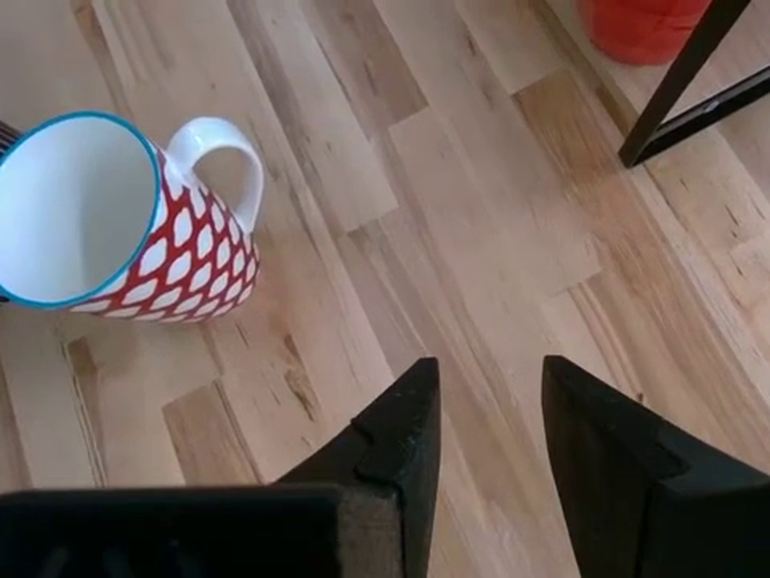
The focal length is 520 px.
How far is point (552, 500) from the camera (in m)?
0.26
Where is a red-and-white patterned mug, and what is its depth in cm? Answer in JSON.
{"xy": [109, 238], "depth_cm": 24.9}
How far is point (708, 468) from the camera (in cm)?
6.2
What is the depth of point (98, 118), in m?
0.22
